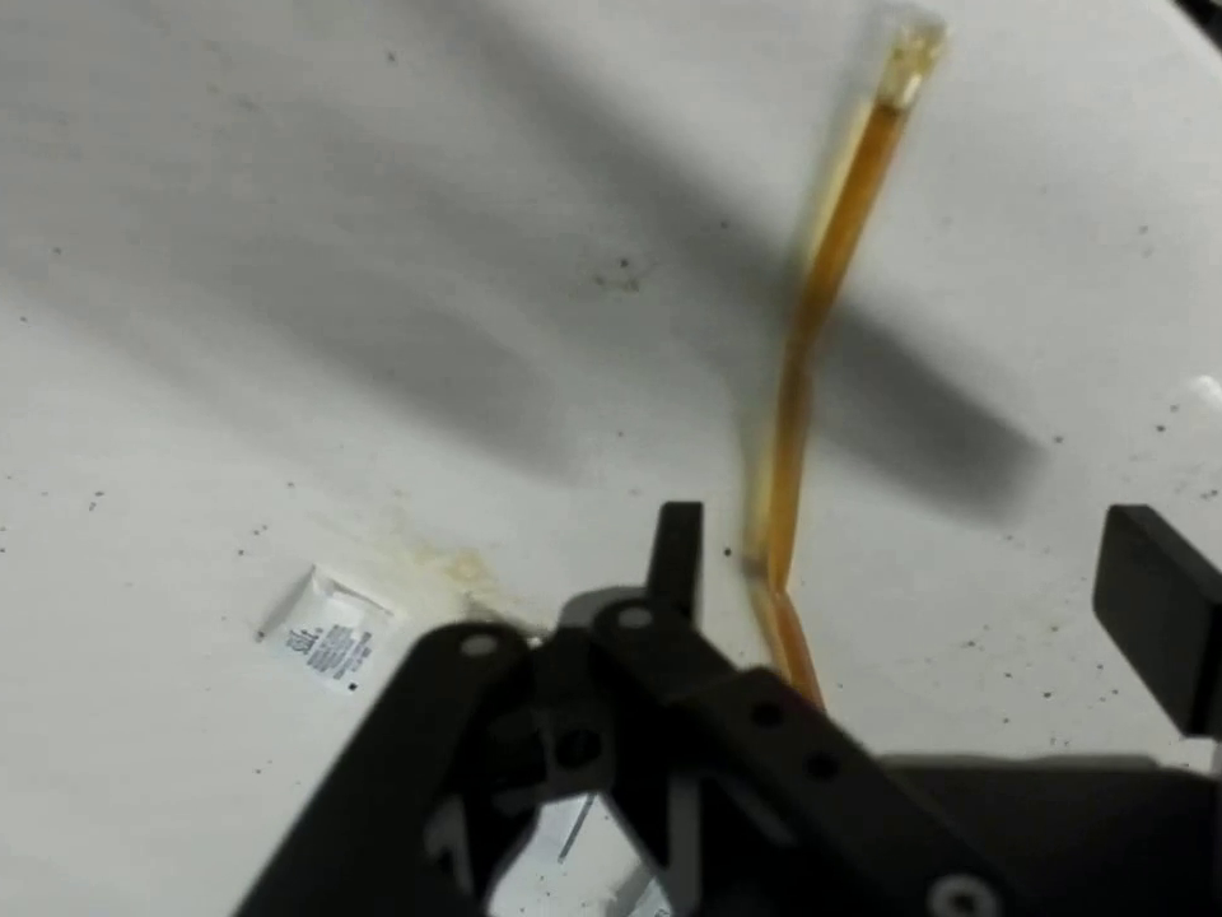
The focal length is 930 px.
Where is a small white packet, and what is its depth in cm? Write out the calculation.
Pixel: (321, 634)
Endpoints: (288, 603), (371, 655)
Span in the image = √((371 − 288)² + (655 − 603)²) = 98 px
Actual span ≈ 2.3 cm
Depth = focal length × actual span ÷ span in the image = 930 × 2.3 ÷ 98 = 21.8 cm
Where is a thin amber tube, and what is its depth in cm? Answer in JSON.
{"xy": [915, 46], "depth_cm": 13.9}
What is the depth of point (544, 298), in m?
0.171
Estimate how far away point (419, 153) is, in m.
0.159
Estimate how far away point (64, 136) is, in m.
0.167
